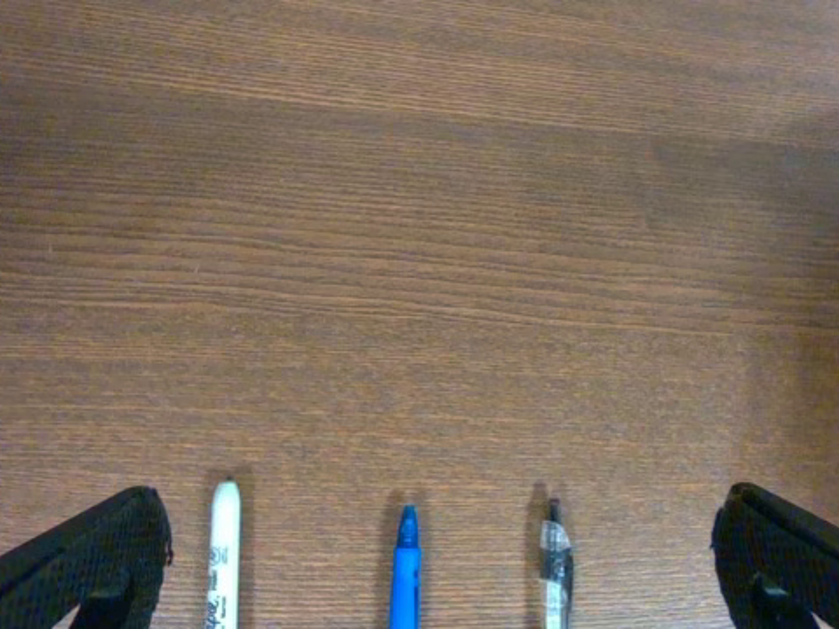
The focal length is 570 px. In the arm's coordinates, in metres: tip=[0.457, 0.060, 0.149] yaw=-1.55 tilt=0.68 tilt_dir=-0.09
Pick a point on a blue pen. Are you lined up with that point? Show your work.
Blue pen: pixel (408, 552)
Spot straight below the gripper: (416, 471)
Gap right in the image ≈ -0.003 m
Gap up in the image ≈ -0.032 m
Image right, in the arm's axes = (cos(yaw), sin(yaw)) = (cos(-1.55), sin(-1.55)) = (0.021, -1.000)
Image up, in the arm's axes = (-sin(yaw), cos(yaw)) = (1.000, 0.021)
Move = gap right × image right + gap up × image up = -0.003 × (0.021, -1.000) + (-0.032) × (1.000, 0.021) = (-0.032, 0.002) m
Goal = tip + move = (0.457, 0.060) + (-0.032, 0.002) = (0.425, 0.062) m
Length of the move = √((-0.032)² + 0.002²) = 0.032 m
Lined up (within 0.02 m)? 0.032 ≥ 0.02, so no
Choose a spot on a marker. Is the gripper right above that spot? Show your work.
Marker: pixel (222, 549)
Spot straight below the gripper: (416, 471)
Gap right in the image ≈ -0.078 m
Gap up in the image ≈ -0.031 m
Image right, in the arm's axes = (cos(yaw), sin(yaw)) = (cos(-1.55), sin(-1.55)) = (0.021, -1.000)
Image up, in the arm's axes = (-sin(yaw), cos(yaw)) = (1.000, 0.021)
Move = gap right × image right + gap up × image up = -0.078 × (0.021, -1.000) + (-0.031) × (1.000, 0.021) = (-0.033, 0.077) m
Goal = tip + move = (0.457, 0.060) + (-0.033, 0.077) = (0.424, 0.137) m
Length of the move = √((-0.033)² + 0.077²) = 0.084 m
Lined up (within 0.02 m)? 0.084 ≥ 0.02, so no
